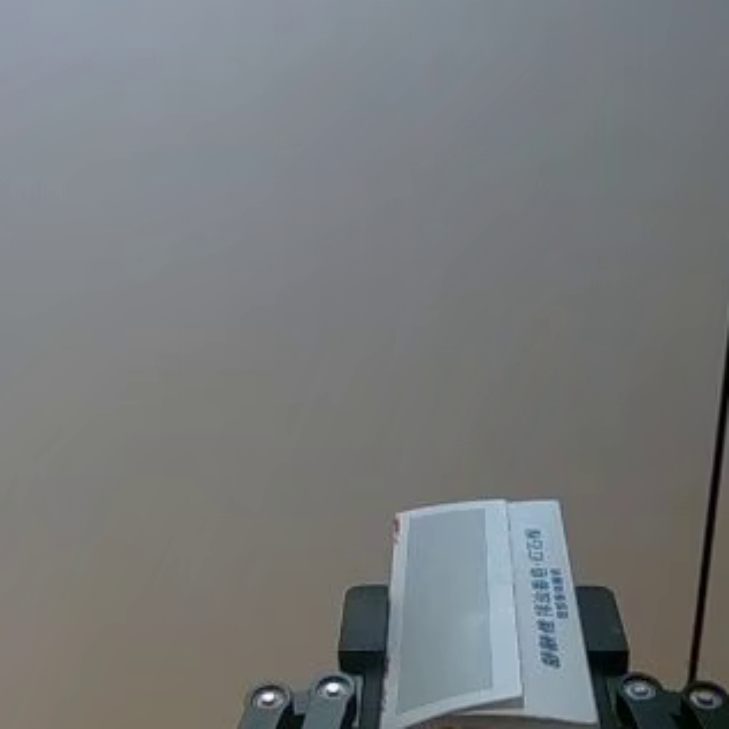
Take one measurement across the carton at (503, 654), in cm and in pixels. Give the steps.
Actual size ≈ 3.3 cm
Opposite edges: (387, 654), (585, 654)
Apparent size = 585 − 387 = 198 px
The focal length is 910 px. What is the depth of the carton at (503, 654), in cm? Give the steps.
Depth = focal length × actual size ÷ apparent size = 910 × 3.3 ÷ 198 = 15.2 cm
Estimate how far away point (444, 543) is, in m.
0.17
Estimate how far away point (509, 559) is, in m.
0.17
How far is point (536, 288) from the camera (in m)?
0.43
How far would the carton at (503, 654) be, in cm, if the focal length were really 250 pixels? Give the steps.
Depth = focal length × actual size ÷ apparent size = 250 × 3.3 ÷ 198 = 4.2 cm
